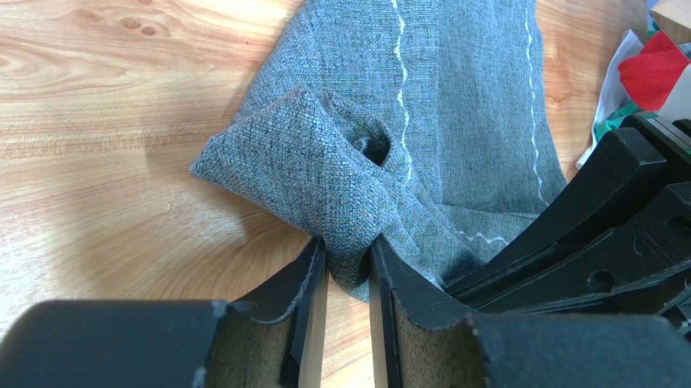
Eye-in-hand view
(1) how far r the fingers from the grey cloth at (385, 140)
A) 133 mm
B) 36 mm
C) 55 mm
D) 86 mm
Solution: C) 55 mm
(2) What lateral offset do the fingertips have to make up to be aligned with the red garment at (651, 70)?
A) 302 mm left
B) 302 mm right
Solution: B) 302 mm right
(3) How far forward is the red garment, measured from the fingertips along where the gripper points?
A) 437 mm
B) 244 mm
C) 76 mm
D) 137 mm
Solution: B) 244 mm
